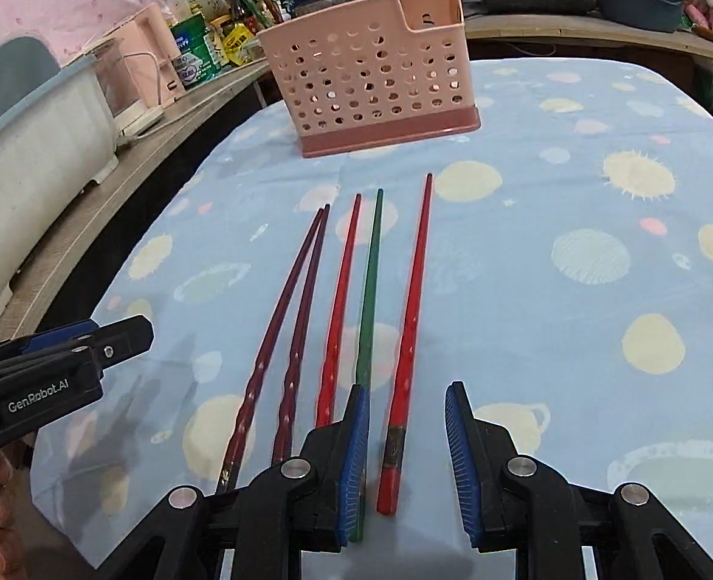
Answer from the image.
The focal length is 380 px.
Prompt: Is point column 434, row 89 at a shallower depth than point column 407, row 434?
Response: No.

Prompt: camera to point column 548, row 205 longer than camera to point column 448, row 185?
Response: No.

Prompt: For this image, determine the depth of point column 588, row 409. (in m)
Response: 0.135 m.

